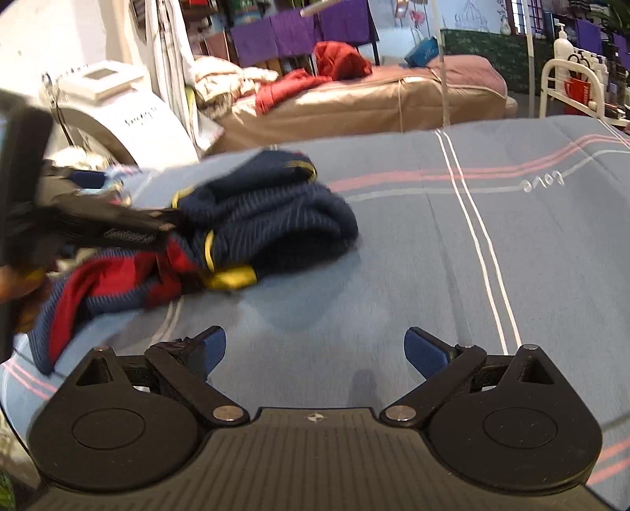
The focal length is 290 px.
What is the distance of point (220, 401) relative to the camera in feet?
0.198

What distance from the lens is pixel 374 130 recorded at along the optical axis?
1.002 m

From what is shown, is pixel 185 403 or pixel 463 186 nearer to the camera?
pixel 185 403

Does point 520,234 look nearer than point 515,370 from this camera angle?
No

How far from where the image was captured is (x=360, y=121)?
989mm

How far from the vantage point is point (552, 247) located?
8.07 inches

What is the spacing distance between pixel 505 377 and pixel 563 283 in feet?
0.605

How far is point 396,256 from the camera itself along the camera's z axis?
0.248 meters

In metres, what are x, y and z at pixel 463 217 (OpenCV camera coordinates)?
(0.143, -0.045, 0.261)

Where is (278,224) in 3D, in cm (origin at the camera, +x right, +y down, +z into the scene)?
(-3.1, -3.0, 22.6)

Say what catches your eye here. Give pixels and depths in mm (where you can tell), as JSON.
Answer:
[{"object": "white machine", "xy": [130, 114], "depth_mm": 790}, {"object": "tan-covered bed", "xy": [374, 105], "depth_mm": 933}, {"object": "white rack", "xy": [571, 86]}]

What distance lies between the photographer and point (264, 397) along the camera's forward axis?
175mm

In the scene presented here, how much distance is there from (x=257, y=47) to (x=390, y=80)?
131.5 centimetres

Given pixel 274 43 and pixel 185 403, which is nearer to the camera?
pixel 185 403

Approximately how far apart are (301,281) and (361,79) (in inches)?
40.48

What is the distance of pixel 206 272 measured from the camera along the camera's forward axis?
245 millimetres

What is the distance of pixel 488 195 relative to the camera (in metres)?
0.275

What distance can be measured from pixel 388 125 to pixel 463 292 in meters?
0.950
